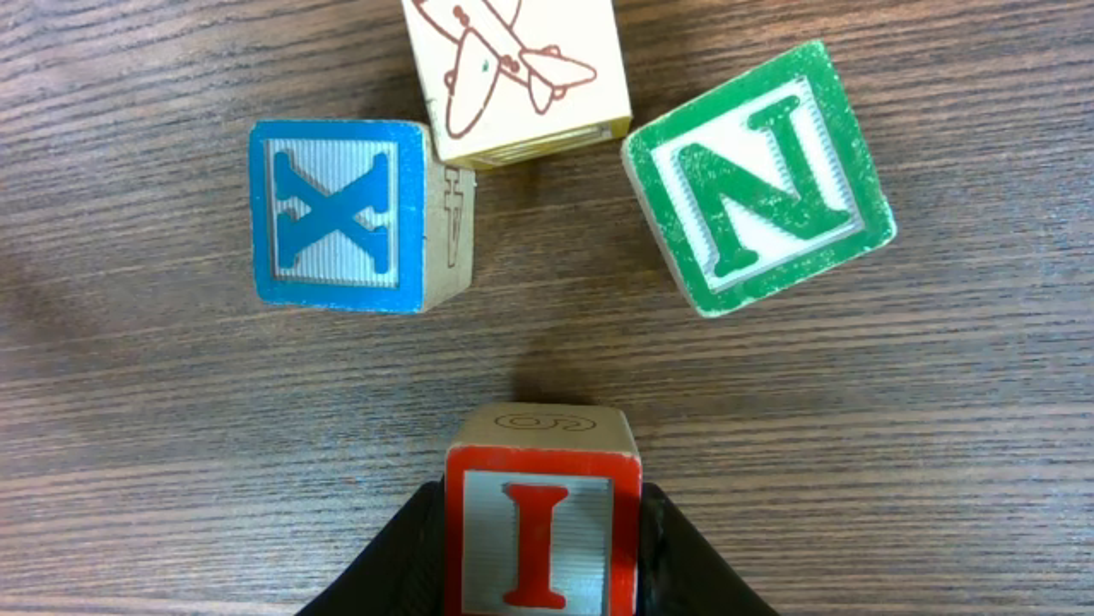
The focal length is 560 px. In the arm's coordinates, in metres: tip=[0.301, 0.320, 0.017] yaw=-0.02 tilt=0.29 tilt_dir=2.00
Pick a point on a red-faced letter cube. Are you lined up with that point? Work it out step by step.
Red-faced letter cube: at (541, 539)
Where the gripper would land: (540, 510)
Gap right in the image ≈ 0.001 m
Gap up in the image ≈ 0.001 m
Image right, in the arm's axes = (cos(yaw), sin(yaw)) = (cos(-0.02), sin(-0.02)) = (1.000, -0.020)
Image up, in the arm's axes = (-sin(yaw), cos(yaw)) = (0.020, 1.000)
Move = gap right × image right + gap up × image up = 0.001 × (1.000, -0.020) + 0.001 × (0.020, 1.000) = (0.001, 0.001) m
Goal = tip + move = (0.301, 0.320) + (0.001, 0.001) = (0.302, 0.321) m
Length of the move = √(0.001² + 0.001²) = 0.001 m
Lined up (within 0.02 m)? 0.001 < 0.02, so yes
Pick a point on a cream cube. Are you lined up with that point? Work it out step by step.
Cream cube: at (511, 79)
Where the gripper would land: (540, 510)
Gap right in the image ≈ -0.004 m
Gap up in the image ≈ 0.069 m
Image right, in the arm's axes = (cos(yaw), sin(yaw)) = (cos(-0.02), sin(-0.02)) = (1.000, -0.020)
Image up, in the arm's axes = (-sin(yaw), cos(yaw)) = (0.020, 1.000)
Move = gap right × image right + gap up × image up = -0.004 × (1.000, -0.020) + 0.069 × (0.020, 1.000) = (-0.003, 0.069) m
Goal = tip + move = (0.301, 0.320) + (-0.003, 0.069) = (0.298, 0.389) m
Length of the move = √((-0.003)² + 0.069²) = 0.069 m
Lined up (within 0.02 m)? 0.069 ≥ 0.02, so no
